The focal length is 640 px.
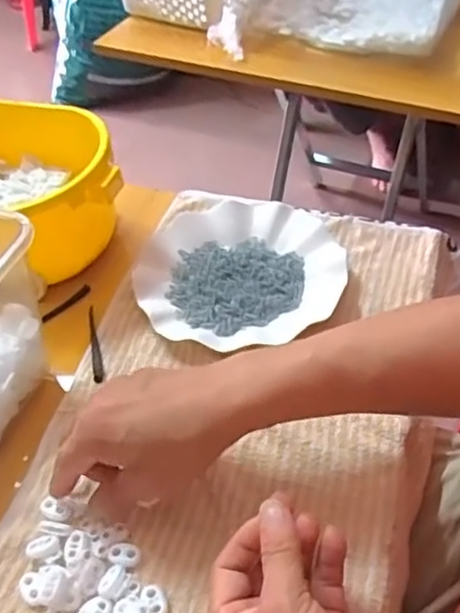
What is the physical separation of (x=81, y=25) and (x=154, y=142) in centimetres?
34.2

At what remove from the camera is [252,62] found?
901mm

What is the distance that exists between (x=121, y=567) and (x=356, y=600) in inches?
5.94

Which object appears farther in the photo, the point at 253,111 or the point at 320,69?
the point at 253,111

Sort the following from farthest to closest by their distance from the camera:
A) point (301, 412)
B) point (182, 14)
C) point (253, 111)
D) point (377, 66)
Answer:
point (253, 111) → point (182, 14) → point (377, 66) → point (301, 412)

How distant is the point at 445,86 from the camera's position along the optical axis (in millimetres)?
810

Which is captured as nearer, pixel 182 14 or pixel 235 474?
pixel 235 474

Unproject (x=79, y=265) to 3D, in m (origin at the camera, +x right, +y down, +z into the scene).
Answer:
(-0.137, -0.036, 0.591)

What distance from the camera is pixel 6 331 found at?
0.485 metres

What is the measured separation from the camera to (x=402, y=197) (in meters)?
1.469

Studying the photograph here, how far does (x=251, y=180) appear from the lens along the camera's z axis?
1819mm

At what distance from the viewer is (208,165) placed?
1.796 meters

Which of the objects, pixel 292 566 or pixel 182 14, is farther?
pixel 182 14

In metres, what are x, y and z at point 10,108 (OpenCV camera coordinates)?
(-0.210, -0.189, 0.640)

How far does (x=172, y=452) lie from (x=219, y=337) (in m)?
0.159

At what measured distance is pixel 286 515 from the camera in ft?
1.124

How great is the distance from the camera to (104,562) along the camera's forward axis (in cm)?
40.6

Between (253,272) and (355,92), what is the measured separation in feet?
1.223

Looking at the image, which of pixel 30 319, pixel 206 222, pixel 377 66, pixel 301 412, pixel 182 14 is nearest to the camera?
pixel 301 412

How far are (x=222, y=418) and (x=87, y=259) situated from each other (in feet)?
0.884

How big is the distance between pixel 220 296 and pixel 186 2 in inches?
23.02

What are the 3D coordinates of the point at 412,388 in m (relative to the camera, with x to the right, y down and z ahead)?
(0.113, 0.051, 0.386)

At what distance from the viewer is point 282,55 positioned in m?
0.902
